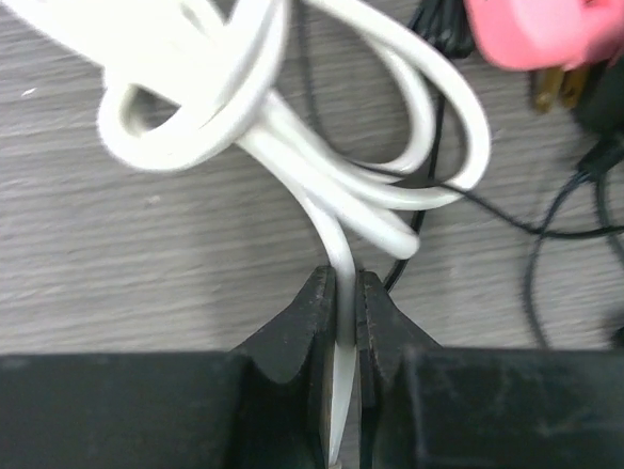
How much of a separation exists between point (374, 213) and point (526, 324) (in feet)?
0.213

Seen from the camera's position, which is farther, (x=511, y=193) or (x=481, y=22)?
(x=511, y=193)

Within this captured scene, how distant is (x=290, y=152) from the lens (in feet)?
0.447

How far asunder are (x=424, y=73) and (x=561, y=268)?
79 millimetres

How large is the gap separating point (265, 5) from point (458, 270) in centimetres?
9.9

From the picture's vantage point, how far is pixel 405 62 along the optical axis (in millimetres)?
141

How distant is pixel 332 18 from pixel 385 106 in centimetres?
3.4

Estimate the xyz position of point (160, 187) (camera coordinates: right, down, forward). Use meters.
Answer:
(-0.049, -0.016, 0.156)

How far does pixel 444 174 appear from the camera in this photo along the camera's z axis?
150mm

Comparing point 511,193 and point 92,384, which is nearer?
point 92,384

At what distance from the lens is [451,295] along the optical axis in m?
0.151

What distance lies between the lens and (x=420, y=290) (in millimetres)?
151

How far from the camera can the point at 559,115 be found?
0.147m

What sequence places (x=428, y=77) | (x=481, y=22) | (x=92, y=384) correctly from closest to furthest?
1. (x=92, y=384)
2. (x=481, y=22)
3. (x=428, y=77)

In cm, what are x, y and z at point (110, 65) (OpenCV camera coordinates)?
(-5.6, -4.7, 13.3)

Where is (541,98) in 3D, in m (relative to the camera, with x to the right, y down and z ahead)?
(0.071, -0.042, 0.137)

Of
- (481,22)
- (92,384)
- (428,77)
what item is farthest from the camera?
(428,77)

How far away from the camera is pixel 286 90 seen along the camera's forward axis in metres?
0.153

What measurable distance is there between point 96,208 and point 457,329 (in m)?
0.126

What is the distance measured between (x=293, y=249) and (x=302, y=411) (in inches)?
3.28

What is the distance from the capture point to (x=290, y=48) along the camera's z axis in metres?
0.152

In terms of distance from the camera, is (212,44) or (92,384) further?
(212,44)

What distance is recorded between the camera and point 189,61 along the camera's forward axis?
0.129 meters
